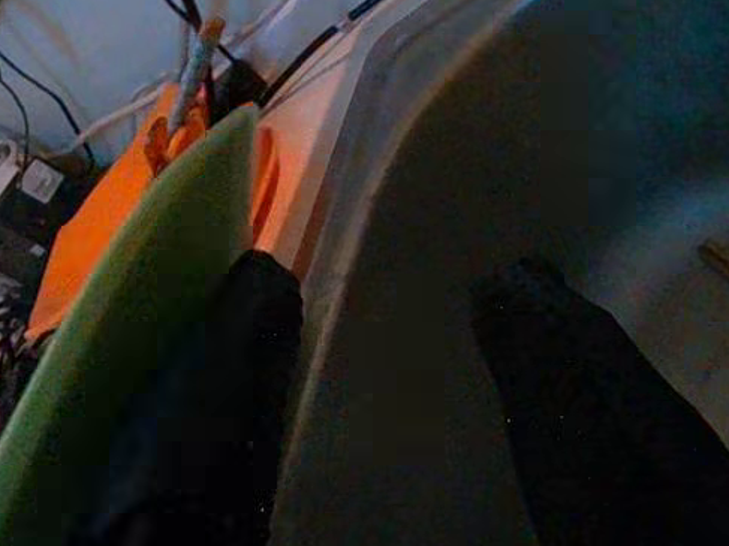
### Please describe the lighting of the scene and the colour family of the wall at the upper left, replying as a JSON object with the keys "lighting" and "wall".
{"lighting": "dim", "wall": "pale bluish grey"}

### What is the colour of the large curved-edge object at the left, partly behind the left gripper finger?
Green

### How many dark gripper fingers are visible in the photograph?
Two gripper fingers

### Could you estimate how far the green plate located at 124,353 is from the camera (centimeters)? Number only.
6.7

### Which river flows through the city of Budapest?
The Danube flows through Budapest.

### I'd like the distance from the camera to the surface at 660,244. Report lengths in centimeters. Number only.
33.2

### So is the surface at 548,388 further from the camera than 10 cm, would you say? Answer yes or no.
no

### Estimate the distance between the camera and the surface at 614,445. Report lengths in centimeters. Number only.
6.5

